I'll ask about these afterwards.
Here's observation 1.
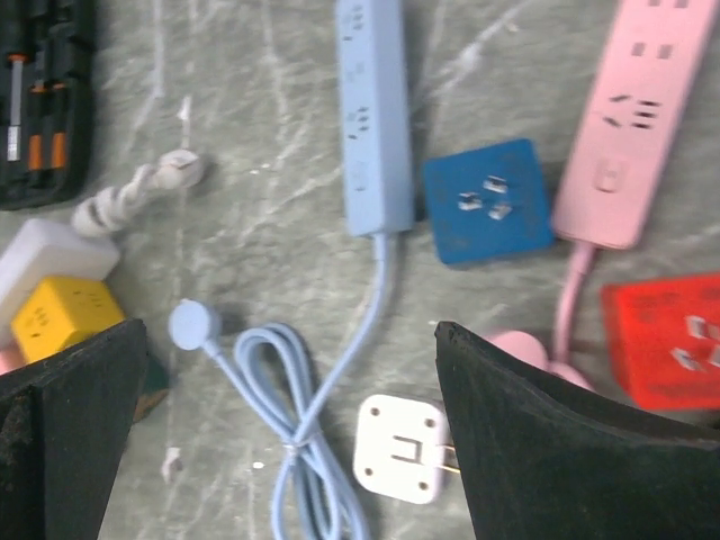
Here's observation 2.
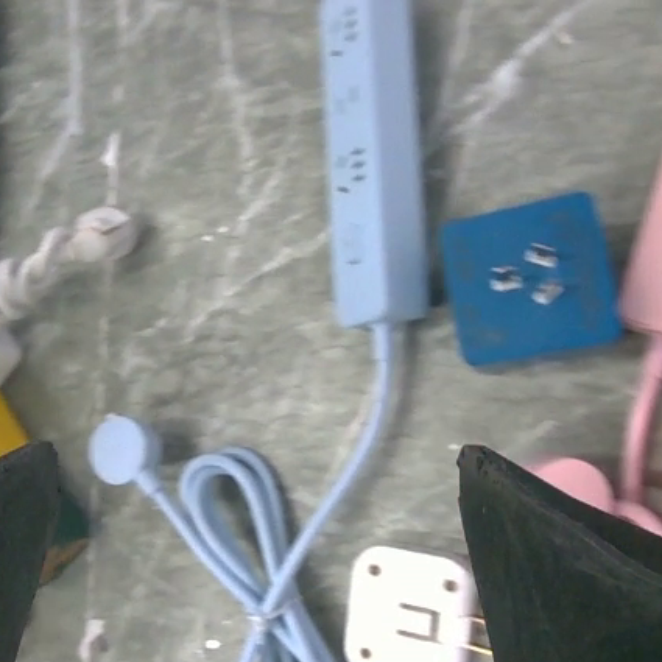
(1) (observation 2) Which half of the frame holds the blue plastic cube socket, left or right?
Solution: Right.
